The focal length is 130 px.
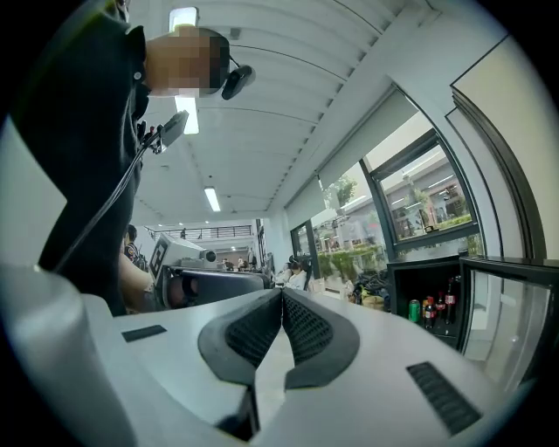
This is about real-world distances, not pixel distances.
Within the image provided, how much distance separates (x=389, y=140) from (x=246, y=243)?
4.385 metres

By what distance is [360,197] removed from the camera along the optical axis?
5.176ft

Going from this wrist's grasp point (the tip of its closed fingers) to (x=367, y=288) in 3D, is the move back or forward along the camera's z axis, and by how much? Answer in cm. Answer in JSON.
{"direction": "forward", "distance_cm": 110.3}

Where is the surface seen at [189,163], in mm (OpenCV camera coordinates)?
(-1496, -975, 1782)

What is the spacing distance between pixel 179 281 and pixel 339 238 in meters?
2.176

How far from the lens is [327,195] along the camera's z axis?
2166 mm

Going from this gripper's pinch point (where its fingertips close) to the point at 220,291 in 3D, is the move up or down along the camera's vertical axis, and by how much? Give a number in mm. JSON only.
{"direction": "down", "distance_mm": 23}

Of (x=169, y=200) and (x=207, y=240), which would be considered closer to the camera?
(x=169, y=200)

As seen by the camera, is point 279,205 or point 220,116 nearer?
point 220,116

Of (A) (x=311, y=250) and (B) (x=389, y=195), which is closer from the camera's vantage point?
(B) (x=389, y=195)

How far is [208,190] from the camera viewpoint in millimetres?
2246

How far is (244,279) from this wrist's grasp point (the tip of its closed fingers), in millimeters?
41

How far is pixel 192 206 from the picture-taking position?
3236mm

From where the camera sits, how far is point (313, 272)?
2599 mm

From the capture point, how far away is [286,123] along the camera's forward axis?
1.576 meters

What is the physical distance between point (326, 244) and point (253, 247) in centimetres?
278.5

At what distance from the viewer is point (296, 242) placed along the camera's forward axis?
342.9cm

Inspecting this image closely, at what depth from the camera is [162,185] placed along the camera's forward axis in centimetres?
212.7

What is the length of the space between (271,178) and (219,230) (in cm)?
263.4

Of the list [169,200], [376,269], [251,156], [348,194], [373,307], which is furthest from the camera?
[169,200]

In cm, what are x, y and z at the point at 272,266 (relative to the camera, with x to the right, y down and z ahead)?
(-34.4, 149.5, 442.9)

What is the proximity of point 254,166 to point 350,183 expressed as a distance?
1716 millimetres

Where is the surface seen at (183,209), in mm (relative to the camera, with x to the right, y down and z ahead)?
(-2822, -418, 3273)

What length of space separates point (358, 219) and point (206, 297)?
1893 mm

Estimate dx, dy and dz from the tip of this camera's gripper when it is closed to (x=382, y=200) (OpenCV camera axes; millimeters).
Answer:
(1127, -314, 1153)

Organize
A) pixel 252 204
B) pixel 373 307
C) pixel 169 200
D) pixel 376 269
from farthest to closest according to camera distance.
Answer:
1. pixel 252 204
2. pixel 169 200
3. pixel 376 269
4. pixel 373 307

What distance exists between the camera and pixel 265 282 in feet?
0.438
